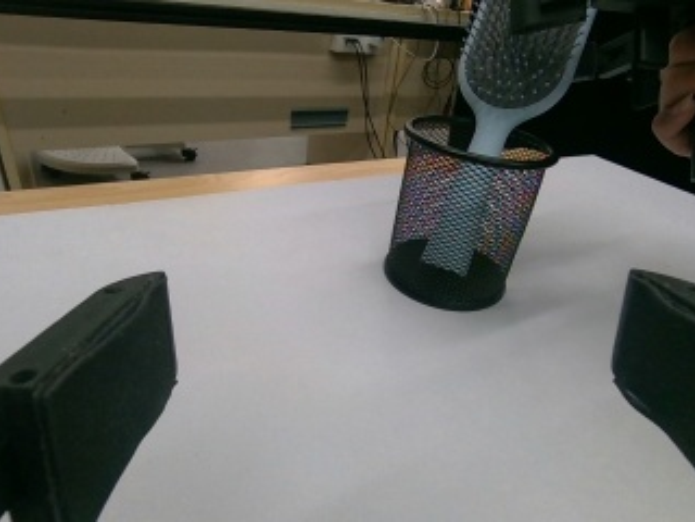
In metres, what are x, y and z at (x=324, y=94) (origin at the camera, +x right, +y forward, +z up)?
(-0.074, 1.510, 0.533)

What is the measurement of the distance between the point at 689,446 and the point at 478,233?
0.653 ft

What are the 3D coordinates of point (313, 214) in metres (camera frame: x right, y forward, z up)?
(-0.028, 0.389, 0.038)

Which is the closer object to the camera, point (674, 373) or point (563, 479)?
point (674, 373)

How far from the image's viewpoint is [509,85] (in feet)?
0.939

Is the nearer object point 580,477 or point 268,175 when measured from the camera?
point 580,477

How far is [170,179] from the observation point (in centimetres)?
46.4

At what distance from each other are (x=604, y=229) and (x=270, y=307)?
326mm

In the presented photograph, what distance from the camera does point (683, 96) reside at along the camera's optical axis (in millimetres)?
269

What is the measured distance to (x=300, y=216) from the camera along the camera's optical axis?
0.384m

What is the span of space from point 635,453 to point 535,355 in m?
0.067

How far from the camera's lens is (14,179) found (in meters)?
1.190

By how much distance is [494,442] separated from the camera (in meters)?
0.209

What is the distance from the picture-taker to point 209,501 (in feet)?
0.558

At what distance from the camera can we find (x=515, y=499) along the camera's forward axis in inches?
7.32

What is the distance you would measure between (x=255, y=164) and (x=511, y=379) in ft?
6.650

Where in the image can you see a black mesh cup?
[457,214]

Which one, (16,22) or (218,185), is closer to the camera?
(218,185)

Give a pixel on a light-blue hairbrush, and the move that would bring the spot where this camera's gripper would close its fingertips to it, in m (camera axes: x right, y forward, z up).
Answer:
(520, 66), offset (0.096, 0.171, 0.125)
